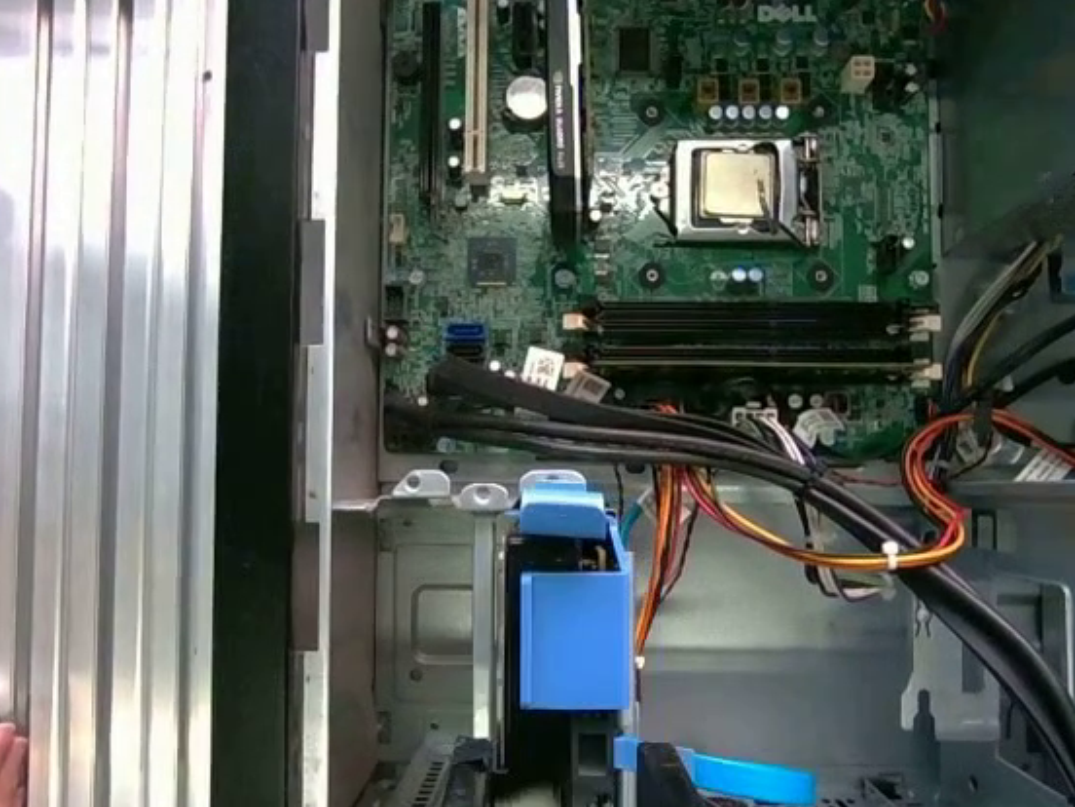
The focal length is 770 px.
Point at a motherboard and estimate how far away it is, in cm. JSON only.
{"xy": [659, 188], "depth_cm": 34.2}
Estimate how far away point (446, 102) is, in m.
0.342
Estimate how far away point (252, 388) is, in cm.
18.6
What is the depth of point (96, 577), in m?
0.361
